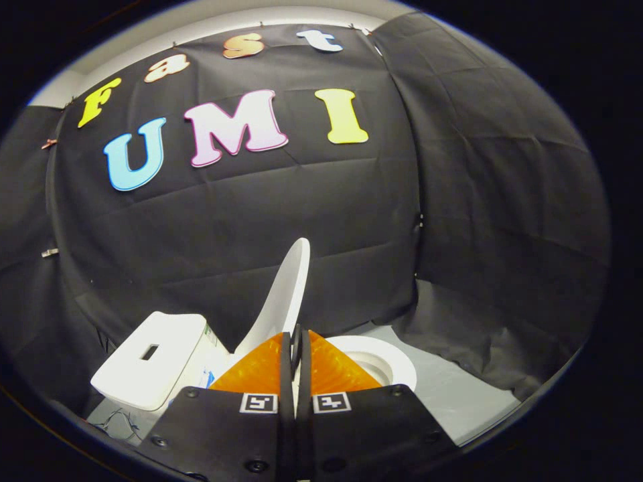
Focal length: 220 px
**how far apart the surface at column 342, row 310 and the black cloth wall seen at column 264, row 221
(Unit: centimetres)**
63.8 cm

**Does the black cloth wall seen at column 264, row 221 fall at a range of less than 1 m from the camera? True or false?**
true

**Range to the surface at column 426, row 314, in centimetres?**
107.2 cm

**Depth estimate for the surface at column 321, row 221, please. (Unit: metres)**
0.864 m

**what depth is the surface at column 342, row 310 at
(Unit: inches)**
41.2 in

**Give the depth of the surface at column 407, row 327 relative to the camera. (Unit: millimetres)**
1220 mm

